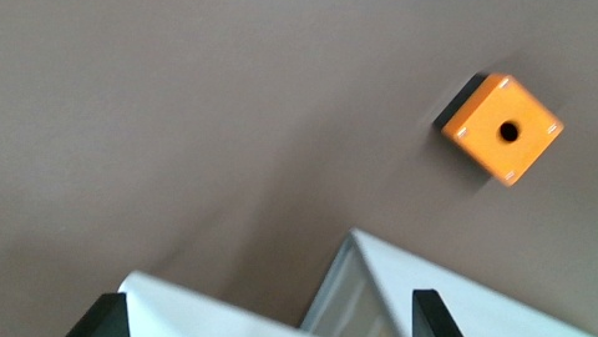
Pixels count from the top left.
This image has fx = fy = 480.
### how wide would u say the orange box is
98 millimeters.

